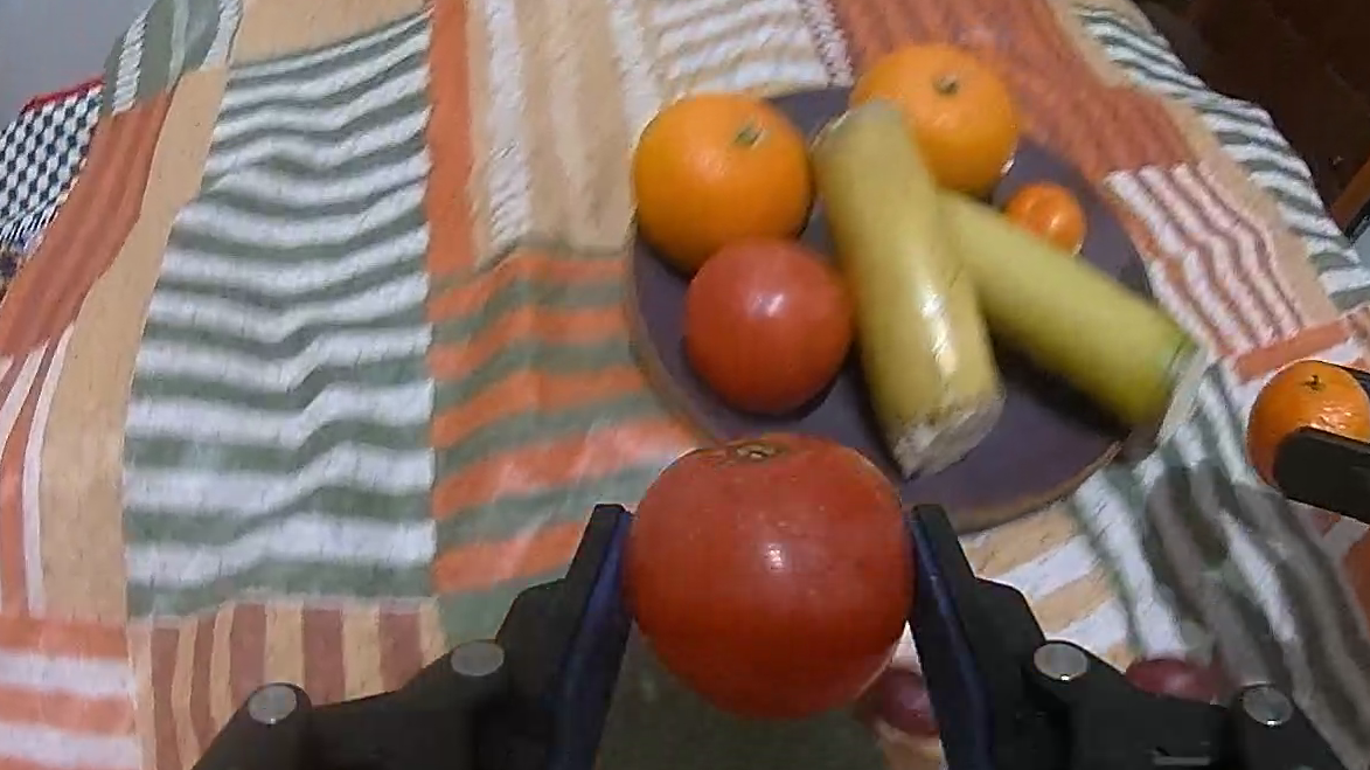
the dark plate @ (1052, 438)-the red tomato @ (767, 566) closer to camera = red tomato
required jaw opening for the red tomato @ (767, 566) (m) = 0.042
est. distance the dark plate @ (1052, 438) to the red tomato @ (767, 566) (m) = 0.155
